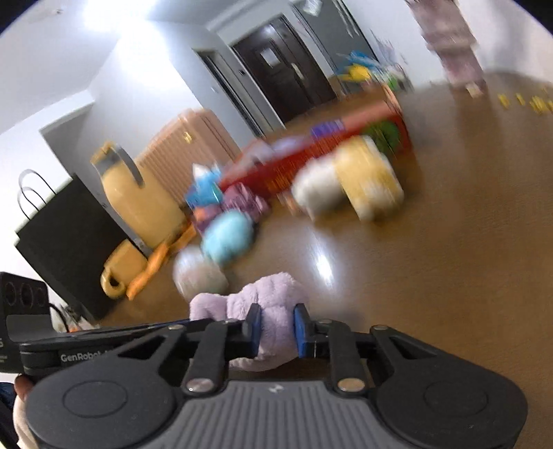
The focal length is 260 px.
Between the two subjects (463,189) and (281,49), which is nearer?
(463,189)

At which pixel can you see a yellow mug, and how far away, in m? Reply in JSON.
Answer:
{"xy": [121, 273], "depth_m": 0.531}

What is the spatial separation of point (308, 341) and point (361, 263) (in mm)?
142

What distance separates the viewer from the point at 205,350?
0.242 ft

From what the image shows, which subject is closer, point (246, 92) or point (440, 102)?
point (440, 102)

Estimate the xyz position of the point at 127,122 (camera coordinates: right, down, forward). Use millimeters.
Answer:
(-2008, -1705, 2692)

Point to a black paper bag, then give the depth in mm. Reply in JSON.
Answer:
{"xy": [69, 242], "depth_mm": 496}

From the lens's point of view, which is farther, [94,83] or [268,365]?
[94,83]

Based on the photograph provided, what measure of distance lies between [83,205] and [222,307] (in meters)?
0.65

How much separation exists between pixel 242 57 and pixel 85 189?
465.7 centimetres

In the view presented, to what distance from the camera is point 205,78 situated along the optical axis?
8.995ft

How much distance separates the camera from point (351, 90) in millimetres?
2535

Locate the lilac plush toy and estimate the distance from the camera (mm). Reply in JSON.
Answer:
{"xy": [273, 290], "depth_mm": 144}

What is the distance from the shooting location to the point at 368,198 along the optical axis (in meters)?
0.23

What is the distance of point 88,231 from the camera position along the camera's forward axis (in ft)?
1.81

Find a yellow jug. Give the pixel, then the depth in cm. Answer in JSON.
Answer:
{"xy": [138, 197], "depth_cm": 57.4}

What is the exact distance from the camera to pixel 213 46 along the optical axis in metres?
3.16

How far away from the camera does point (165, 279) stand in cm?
45.0

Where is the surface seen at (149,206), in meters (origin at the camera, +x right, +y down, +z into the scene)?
(-0.327, -0.111, 0.594)

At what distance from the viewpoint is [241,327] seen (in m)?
0.10

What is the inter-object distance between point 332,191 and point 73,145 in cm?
467.5
